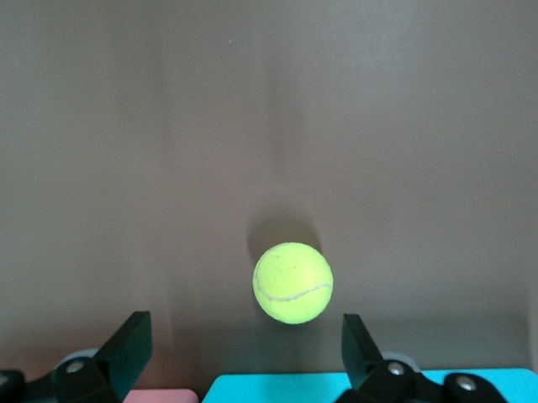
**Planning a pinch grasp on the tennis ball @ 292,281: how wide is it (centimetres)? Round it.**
Approx. 6 centimetres

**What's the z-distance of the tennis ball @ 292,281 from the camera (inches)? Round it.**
Approx. 10 inches

